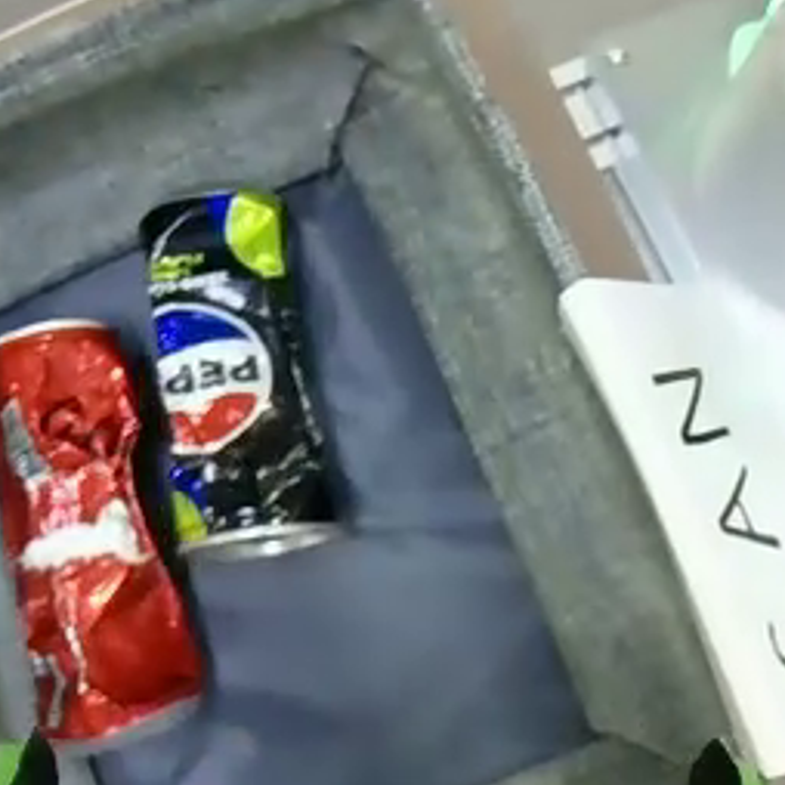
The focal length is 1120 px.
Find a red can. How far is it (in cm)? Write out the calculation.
Location: (118, 669)
Opposite edges: (48, 321), (127, 734)
Apparent size = √((127 - 48)² + (734 - 321)²) = 420 px
Actual size ≈ 13.0 cm
Distance from the camera = focal length · actual size / apparent size = 1120 · 13.0 / 420 = 34.7 cm
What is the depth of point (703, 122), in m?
0.48
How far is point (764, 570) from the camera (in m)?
0.27
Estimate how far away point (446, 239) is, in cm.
35.8
